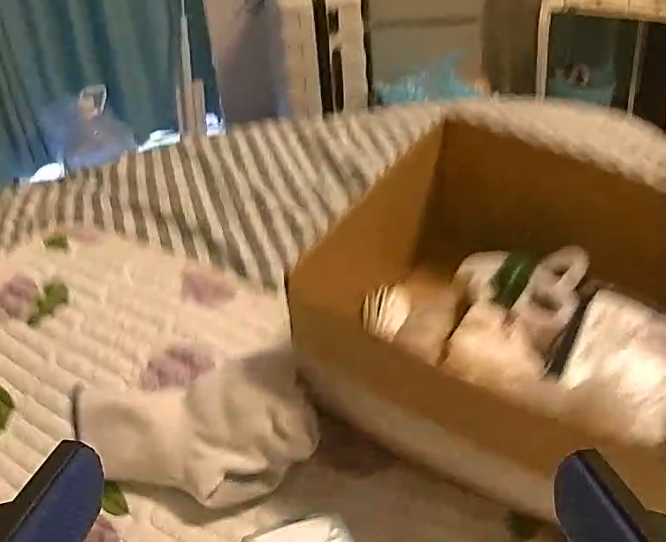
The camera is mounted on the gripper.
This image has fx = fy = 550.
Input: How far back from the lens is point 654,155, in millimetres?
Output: 494
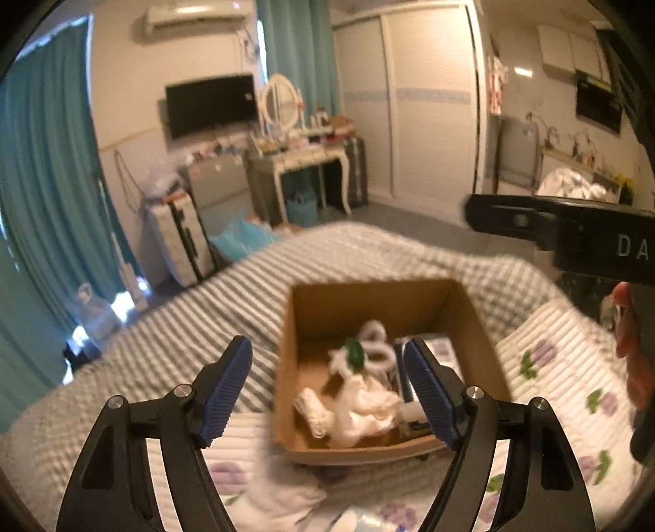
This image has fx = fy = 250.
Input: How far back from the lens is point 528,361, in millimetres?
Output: 258
